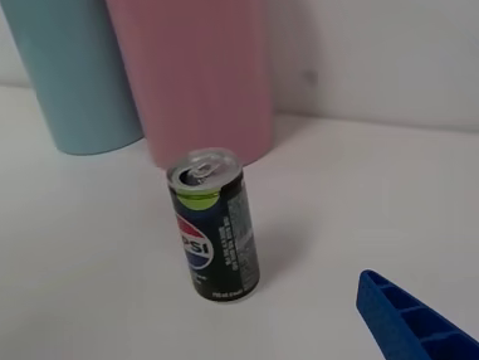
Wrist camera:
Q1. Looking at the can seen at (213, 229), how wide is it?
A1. Roughly 4.9 cm.

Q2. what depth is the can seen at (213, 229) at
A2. About 32.9 cm.

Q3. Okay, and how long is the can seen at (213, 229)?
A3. Probably 11.2 cm.

